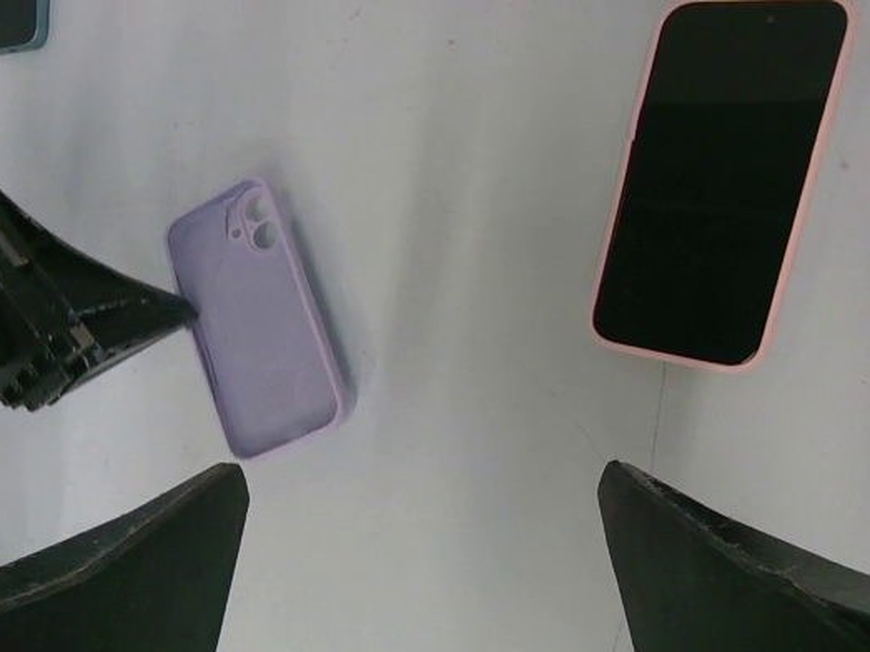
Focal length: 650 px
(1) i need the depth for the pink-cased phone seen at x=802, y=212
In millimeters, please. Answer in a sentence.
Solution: From the viewpoint of this photo, the pink-cased phone seen at x=802, y=212 is 253 mm away.
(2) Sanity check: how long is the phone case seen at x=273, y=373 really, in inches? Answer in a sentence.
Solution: From one end to the other, the phone case seen at x=273, y=373 is roughly 6.1 in.
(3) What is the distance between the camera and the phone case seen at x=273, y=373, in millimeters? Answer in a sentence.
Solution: The phone case seen at x=273, y=373 has a depth from the camera of 378 mm.
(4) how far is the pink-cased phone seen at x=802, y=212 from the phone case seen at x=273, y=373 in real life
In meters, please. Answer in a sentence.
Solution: As the crow flies, the phone case seen at x=273, y=373 to the pink-cased phone seen at x=802, y=212 is 0.273 m.
